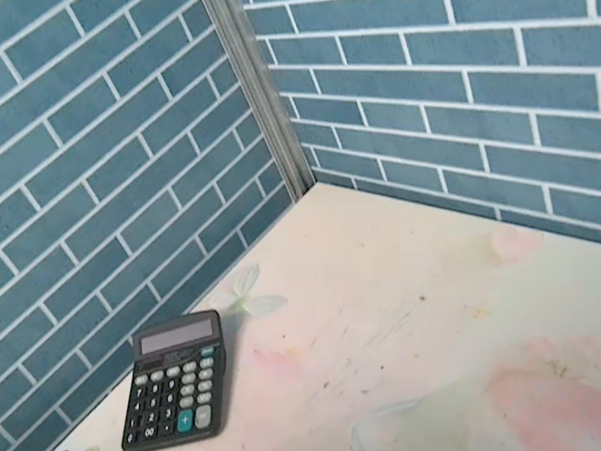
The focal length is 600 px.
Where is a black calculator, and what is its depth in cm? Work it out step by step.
Position in the image: (175, 413)
Edge pixels: (172, 445), (176, 318)
Size in pixels = √((176 − 172)² + (445 − 318)²) = 127 px
Real size ≈ 14.5 cm
Depth = focal length × real size / size in pixels = 600 × 14.5 / 127 = 68.5 cm
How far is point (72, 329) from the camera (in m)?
0.76
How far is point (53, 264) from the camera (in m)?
0.73
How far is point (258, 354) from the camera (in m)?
0.68
